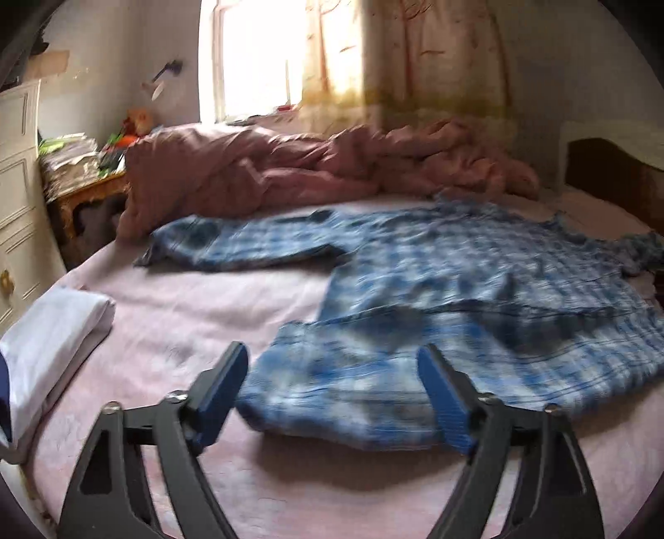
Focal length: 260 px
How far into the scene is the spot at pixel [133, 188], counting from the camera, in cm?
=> 44.1 centimetres.
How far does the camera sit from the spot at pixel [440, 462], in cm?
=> 11.8 centimetres.
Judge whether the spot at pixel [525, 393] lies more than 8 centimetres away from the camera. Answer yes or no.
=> Yes.
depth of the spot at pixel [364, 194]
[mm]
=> 688 millimetres.
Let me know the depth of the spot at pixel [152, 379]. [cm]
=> 17.8 centimetres.
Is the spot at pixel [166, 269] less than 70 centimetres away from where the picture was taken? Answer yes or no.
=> Yes.
